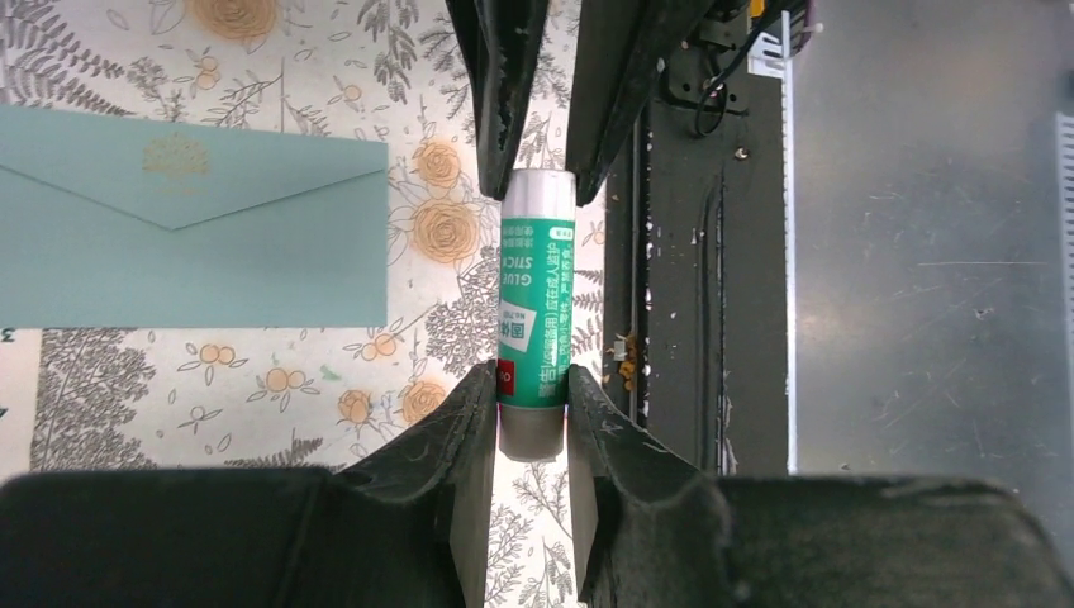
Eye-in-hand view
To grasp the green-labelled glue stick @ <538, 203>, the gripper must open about 1.8 centimetres.
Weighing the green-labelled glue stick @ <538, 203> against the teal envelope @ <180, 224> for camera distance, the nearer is the green-labelled glue stick.
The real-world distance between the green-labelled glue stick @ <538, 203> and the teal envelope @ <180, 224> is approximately 24.7 centimetres.
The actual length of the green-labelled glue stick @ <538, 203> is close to 7.4 centimetres.
